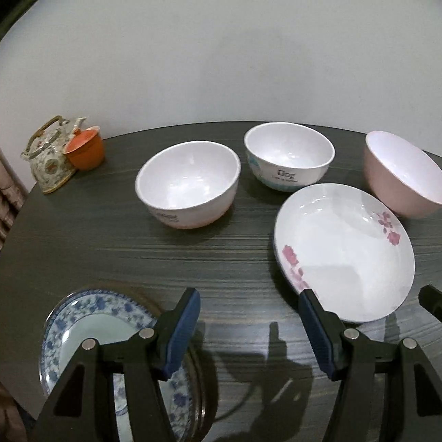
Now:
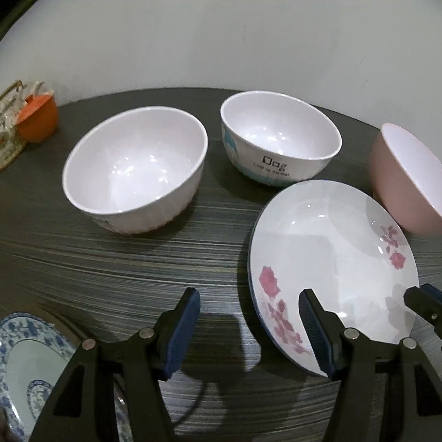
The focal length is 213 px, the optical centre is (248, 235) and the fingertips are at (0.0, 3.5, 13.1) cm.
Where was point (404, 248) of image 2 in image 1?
[398, 228]
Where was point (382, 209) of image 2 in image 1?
[376, 200]
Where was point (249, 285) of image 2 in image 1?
[277, 260]
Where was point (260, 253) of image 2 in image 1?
[282, 238]
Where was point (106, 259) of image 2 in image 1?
[166, 250]
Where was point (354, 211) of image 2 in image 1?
[353, 203]
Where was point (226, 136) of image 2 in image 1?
[251, 159]
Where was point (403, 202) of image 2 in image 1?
[392, 192]
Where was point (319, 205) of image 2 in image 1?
[323, 201]
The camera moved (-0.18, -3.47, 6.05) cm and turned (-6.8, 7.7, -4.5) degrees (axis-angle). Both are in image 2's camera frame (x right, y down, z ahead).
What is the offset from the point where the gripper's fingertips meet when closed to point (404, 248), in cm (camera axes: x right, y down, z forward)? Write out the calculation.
In image 1: (398, 228)
Lens distortion: large, but it has little effect on this depth
With the camera's turn undone = (398, 228) rotated by (6.8, -7.7, 4.5) degrees = (361, 214)
Shift in x = 361 - 404 = -43 px
Pixels from centre = 361 - 248 = 113 px
Depth = (focal length × move right - pixels from centre × move ahead) / shift = (213 × (-0.18) - 113 × 6.05) / (-43) = (-38.34 - 683.65) / (-43) = -721.99 / (-43) = 16.8 cm
Right of the camera ≈ 15.4 cm
Down from the camera ≈ 1.4 cm
From the fingertips = (right, down, depth) - fingertips = (15.4, 1.4, 16.8) - (0.0, 3.5, 13.1) = (15.4, -2.1, 3.7) cm
Between the fingers? no
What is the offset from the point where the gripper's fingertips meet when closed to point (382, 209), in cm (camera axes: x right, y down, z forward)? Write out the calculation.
In image 1: (376, 200)
Lens distortion: large, but it has little effect on this depth
With the camera's turn undone = (376, 200) rotated by (6.8, -7.7, 4.5) degrees = (345, 185)
Shift in x = 345 - 382 = -37 px
Pixels from centre = 345 - 248 = 97 px
Depth = (focal length × move right - pixels from centre × move ahead) / shift = (213 × (-0.18) - 97 × 6.05) / (-37) = (-38.34 - 586.85) / (-37) = -625.19 / (-37) = 16.9 cm
Right of the camera ≈ 12.5 cm
Down from the camera ≈ -2.4 cm
From the fingertips = (right, down, depth) - fingertips = (12.5, -2.4, 16.9) - (0.0, 3.5, 13.1) = (12.5, -5.9, 3.8) cm
Between the fingers? no
